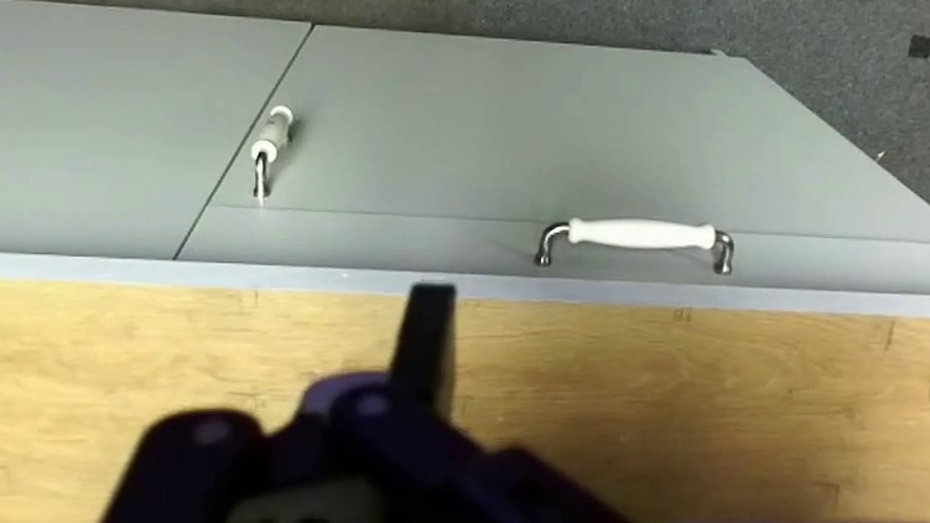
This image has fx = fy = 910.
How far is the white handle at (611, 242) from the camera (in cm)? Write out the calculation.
Real size ≈ 12.9 cm
Edge pixels: (540, 239), (734, 249)
Size in pixels = √((734 − 540)² + (249 − 239)²) = 194 px
Distance = focal length × real size ÷ size in pixels = 910 × 12.9 ÷ 194 = 60.5 cm
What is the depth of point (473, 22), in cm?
130.3
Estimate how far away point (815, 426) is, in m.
0.544
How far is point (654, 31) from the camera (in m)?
1.327
